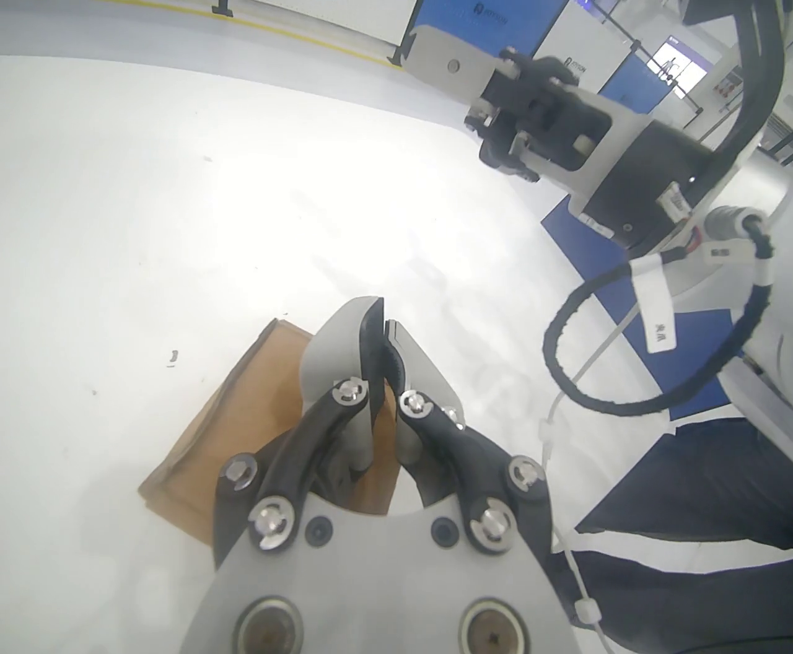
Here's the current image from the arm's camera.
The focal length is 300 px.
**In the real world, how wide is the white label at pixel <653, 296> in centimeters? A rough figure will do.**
1 centimeter.

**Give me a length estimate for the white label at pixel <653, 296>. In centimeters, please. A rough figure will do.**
4 centimeters.

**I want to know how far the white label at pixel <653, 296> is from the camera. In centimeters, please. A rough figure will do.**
11 centimeters.

